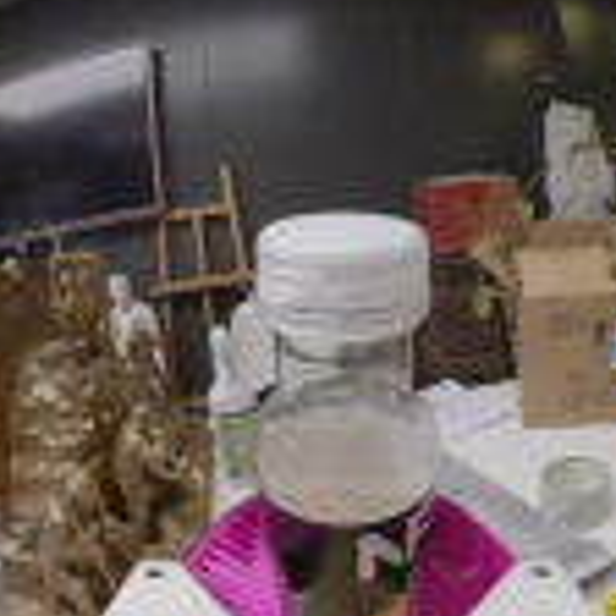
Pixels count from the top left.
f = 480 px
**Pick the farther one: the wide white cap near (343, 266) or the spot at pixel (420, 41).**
The spot at pixel (420, 41)

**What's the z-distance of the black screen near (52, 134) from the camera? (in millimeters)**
Roughly 2051 millimeters

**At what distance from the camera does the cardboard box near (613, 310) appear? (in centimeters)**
Roughly 59.9 centimeters

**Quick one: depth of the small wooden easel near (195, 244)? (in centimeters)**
Roughly 225.1 centimeters

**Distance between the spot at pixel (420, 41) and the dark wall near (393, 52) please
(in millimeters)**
Roughly 170 millimeters

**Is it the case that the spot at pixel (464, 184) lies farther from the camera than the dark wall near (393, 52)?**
No

